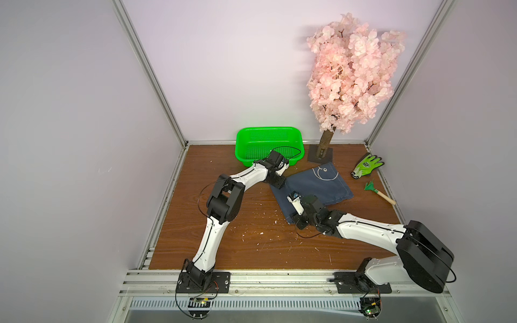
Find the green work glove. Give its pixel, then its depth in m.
(368, 164), 1.097 m
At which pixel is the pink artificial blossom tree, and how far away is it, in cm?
(352, 66), 66.9 cm
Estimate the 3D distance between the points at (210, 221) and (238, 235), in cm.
29.5
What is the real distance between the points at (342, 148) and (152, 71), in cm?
109.8
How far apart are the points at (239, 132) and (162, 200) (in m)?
0.563
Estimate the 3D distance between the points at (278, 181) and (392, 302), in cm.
62.0
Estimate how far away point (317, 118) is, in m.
0.922
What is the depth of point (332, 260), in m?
0.805
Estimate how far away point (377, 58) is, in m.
0.626
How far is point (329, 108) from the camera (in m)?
0.835
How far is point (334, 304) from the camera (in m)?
0.711
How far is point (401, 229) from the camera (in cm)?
47.6
